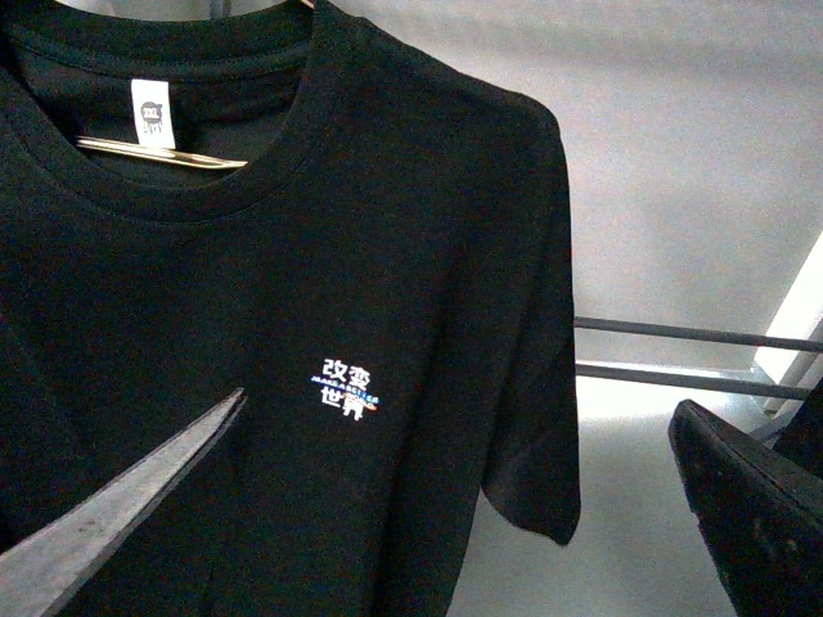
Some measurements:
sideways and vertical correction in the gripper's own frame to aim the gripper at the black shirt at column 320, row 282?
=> 6.0 centimetres to the left and 6.0 centimetres down
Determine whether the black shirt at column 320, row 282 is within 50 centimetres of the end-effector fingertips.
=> Yes
